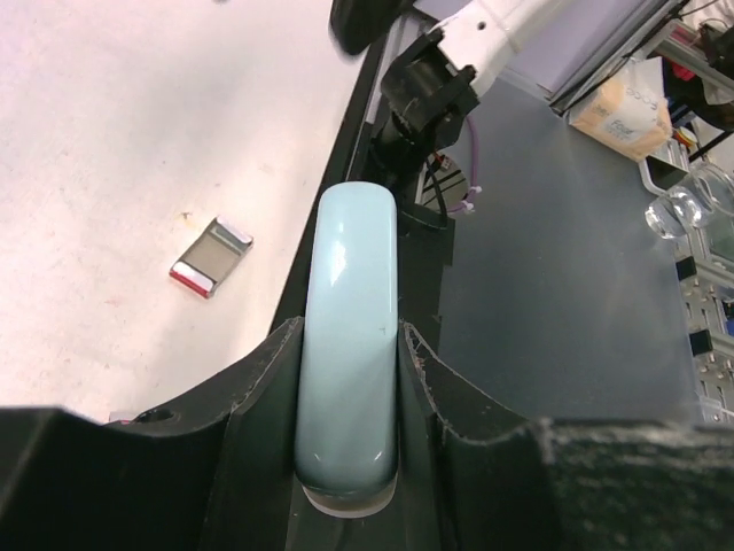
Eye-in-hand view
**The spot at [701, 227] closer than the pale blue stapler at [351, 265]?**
no

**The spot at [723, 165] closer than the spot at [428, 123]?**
no

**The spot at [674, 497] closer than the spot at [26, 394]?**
yes

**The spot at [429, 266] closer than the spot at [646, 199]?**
yes

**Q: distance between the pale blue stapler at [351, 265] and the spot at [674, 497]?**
11.6 centimeters

